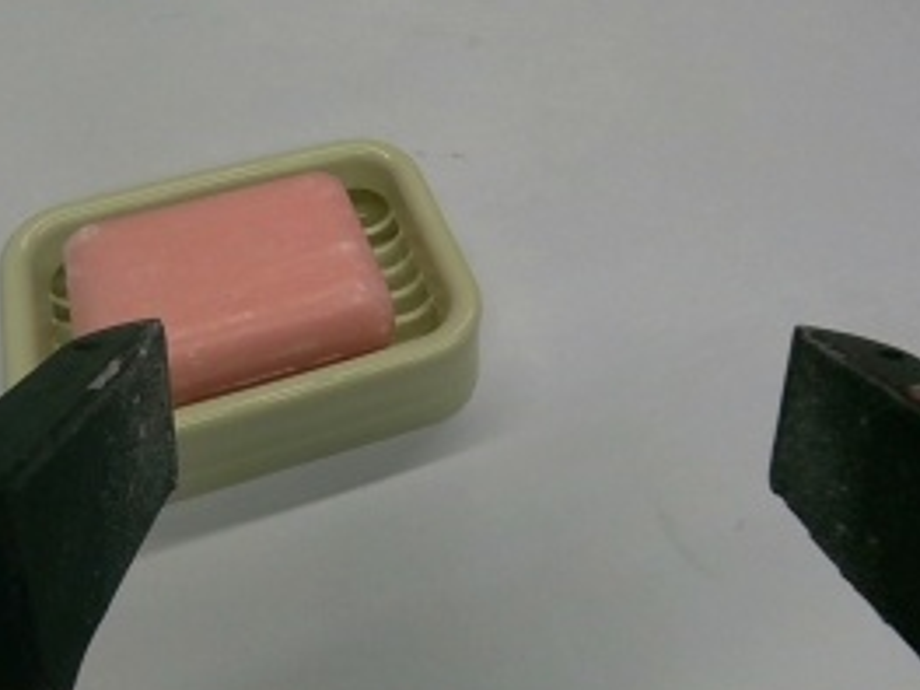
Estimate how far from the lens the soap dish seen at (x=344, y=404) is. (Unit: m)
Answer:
Around 0.193 m.
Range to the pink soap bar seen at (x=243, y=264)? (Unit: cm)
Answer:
Around 18.9 cm.
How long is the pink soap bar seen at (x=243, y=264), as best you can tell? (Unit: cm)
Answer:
Around 7.4 cm.
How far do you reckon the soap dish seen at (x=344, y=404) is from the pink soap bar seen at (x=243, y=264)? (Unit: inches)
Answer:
Around 1.7 in.
